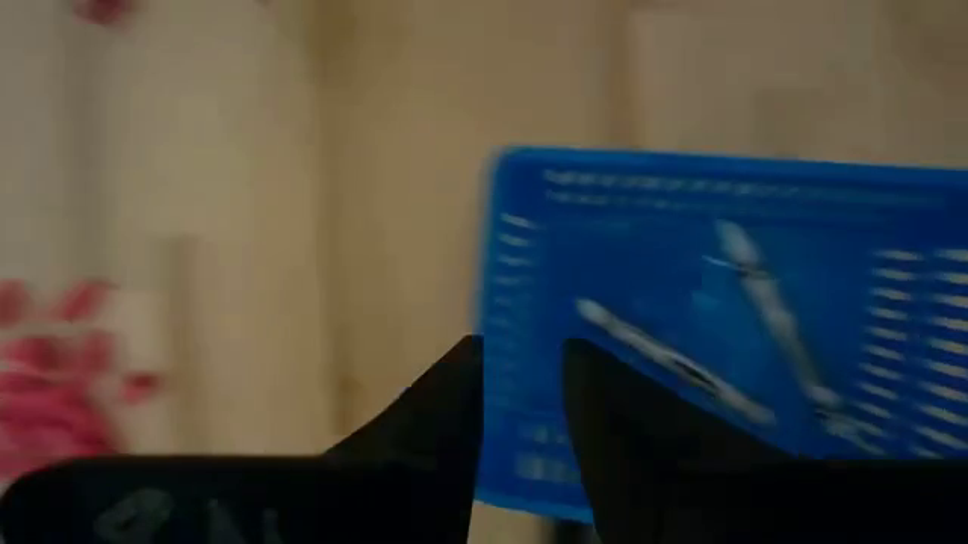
Input: Quick one: lateral offset from the jaws to the blue tray at x=847, y=197 in millimetres?
Output: Close to 102 mm to the right.
Input: How much farther forward along the approach axis is the blue tray at x=847, y=197 than the fingertips in millimetres?
Output: About 54 mm, forward only.
